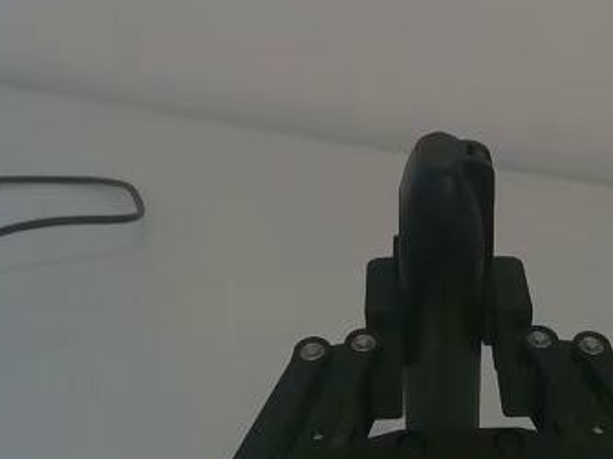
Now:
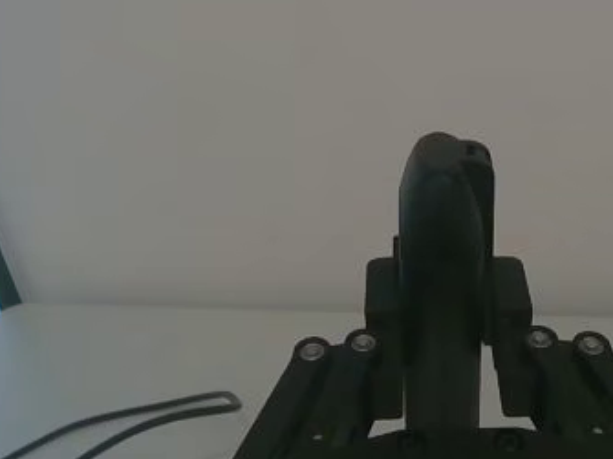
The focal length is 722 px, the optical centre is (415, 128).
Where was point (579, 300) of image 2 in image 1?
[495, 154]
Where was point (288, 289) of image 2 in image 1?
[205, 98]
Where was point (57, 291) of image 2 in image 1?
out of view
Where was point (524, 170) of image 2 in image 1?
[470, 14]
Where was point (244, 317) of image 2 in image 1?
[155, 117]
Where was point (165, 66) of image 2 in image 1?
out of view
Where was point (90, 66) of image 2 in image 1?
out of view
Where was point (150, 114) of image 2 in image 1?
out of view
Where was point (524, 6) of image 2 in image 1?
out of view
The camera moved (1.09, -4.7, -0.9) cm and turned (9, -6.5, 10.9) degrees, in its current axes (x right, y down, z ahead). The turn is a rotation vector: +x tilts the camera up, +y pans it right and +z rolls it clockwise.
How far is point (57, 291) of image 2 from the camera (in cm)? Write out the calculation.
Match in image 1: out of view, so can't triangulate
Depth by eye ≈ 80.8 cm
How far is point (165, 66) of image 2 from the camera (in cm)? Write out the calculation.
Match in image 1: out of view, so can't triangulate
Depth by eye ≈ 64.3 cm
